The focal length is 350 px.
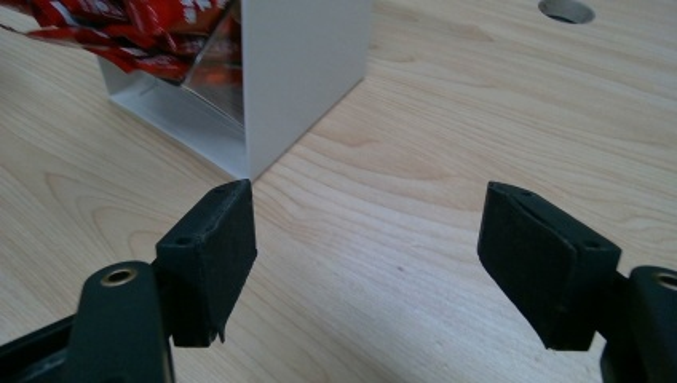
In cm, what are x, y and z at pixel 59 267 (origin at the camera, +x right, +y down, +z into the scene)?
(-13.9, 3.8, 17.2)

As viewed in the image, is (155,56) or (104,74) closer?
(155,56)

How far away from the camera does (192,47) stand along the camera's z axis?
0.134m

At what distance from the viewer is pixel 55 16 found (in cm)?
13.5

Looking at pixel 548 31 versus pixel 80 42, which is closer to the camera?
pixel 80 42

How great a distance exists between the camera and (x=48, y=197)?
0.197 metres

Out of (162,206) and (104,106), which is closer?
(162,206)

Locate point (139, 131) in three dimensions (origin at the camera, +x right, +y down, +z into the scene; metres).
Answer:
(-0.131, -0.039, 0.229)

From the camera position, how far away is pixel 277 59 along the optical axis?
16.7 cm

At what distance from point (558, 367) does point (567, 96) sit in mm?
194

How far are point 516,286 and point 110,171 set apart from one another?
222 mm

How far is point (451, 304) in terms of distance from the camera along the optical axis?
16.2 centimetres

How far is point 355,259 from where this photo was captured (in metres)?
0.175

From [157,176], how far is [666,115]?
1.121 feet

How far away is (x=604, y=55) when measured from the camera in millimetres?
284

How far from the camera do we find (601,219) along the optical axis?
19.0cm

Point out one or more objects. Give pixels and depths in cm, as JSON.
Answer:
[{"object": "red packets", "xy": [136, 32], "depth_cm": 13.3}]

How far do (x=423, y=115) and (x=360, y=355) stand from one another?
160mm
